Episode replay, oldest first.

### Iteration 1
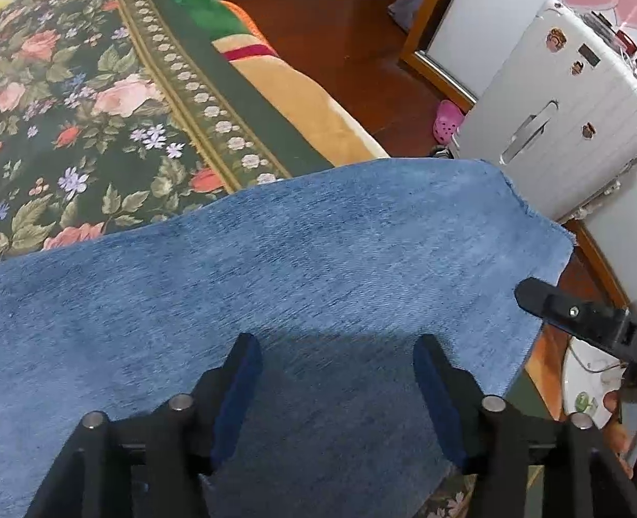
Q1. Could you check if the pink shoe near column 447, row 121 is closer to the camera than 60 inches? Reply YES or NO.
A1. YES.


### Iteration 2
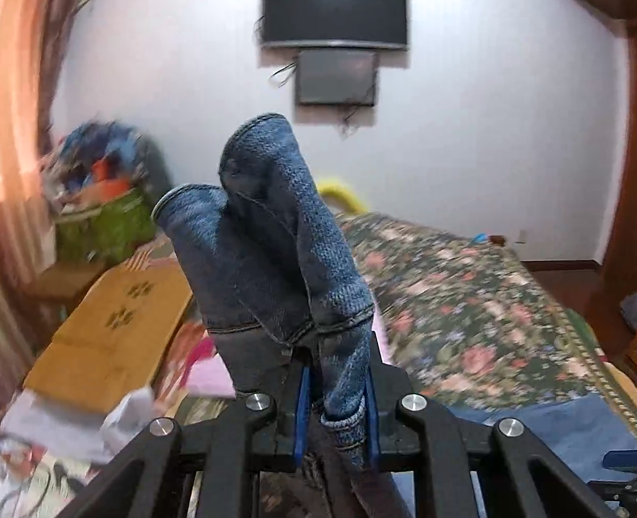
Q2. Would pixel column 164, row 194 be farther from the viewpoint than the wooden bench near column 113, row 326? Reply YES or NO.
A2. YES.


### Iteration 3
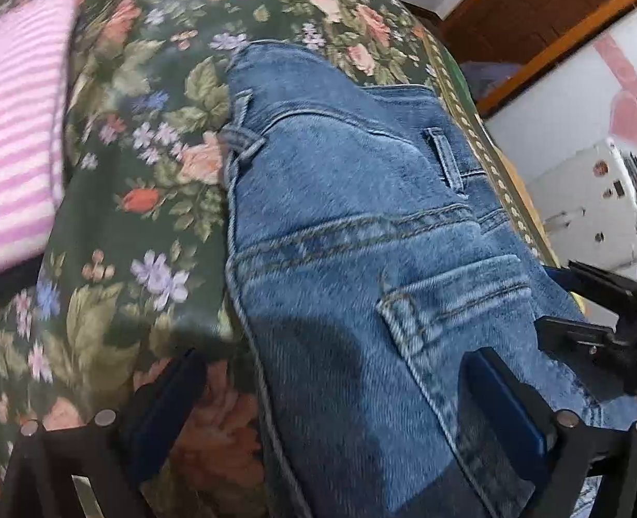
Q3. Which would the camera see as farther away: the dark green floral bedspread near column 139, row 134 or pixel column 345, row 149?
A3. dark green floral bedspread near column 139, row 134

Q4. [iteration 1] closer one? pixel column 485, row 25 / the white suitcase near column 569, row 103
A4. white suitcase near column 569, row 103

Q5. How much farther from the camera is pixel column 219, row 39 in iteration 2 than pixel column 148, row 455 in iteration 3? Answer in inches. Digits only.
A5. 48.8

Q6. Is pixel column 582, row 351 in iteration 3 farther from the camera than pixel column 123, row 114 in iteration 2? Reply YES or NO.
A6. NO.

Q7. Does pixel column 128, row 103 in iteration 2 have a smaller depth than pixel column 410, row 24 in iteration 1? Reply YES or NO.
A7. NO.

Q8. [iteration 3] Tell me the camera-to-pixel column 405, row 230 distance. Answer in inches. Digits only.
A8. 4.2

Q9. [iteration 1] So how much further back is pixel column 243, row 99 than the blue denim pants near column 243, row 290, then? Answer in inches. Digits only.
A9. 3.3

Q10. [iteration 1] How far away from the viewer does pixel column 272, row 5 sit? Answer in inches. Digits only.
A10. 46.1

